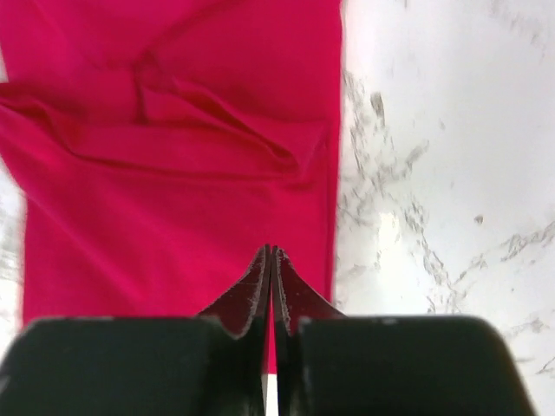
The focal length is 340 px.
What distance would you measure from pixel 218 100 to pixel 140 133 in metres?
0.059

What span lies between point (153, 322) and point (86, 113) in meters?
0.248

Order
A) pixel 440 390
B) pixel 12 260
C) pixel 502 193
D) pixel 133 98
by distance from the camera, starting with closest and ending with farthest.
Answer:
pixel 440 390 → pixel 502 193 → pixel 133 98 → pixel 12 260

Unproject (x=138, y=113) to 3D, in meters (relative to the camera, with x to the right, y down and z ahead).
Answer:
(-0.094, -0.065, 0.231)

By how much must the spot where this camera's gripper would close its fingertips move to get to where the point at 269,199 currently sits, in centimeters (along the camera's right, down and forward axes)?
(-0.2, -2.7, 7.5)

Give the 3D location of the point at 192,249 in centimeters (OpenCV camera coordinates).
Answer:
(-5.6, 2.7, 23.1)

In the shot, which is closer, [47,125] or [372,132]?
[372,132]

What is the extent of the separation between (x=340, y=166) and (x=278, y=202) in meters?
0.046

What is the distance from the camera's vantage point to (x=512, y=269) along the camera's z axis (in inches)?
8.30

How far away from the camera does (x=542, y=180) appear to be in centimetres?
20.2

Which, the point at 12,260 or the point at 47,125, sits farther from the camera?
the point at 12,260

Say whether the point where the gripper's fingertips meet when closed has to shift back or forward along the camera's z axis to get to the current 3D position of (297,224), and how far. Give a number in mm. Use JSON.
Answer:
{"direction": "forward", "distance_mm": 74}

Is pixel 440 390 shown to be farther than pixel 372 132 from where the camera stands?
No

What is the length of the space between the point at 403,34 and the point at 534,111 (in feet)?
0.296

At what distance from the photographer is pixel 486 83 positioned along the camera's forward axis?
0.661ft

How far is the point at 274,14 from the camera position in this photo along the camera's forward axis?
0.210 metres

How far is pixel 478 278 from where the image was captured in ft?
0.705

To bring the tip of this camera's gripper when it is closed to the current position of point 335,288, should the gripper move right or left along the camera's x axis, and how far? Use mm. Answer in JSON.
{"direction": "right", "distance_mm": 42}

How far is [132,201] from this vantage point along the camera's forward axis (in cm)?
23.4

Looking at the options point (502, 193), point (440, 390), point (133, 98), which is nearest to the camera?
point (440, 390)

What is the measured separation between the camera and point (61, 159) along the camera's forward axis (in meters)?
0.238

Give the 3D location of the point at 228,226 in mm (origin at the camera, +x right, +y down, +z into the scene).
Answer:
(-32, 12, 228)

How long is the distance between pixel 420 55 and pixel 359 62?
0.036 metres

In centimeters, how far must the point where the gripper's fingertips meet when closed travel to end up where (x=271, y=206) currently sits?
7.8

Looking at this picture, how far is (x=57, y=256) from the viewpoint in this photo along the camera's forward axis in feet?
0.828

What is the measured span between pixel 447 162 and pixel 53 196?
0.271 metres

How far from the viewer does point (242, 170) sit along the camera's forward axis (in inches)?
8.66
